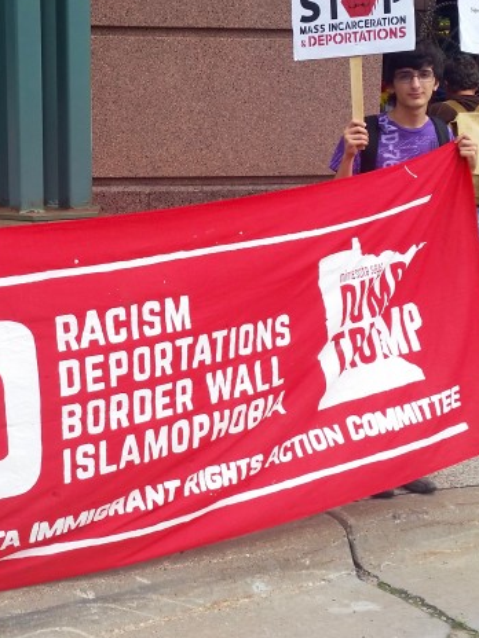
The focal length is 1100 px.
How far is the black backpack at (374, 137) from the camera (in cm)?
468.4
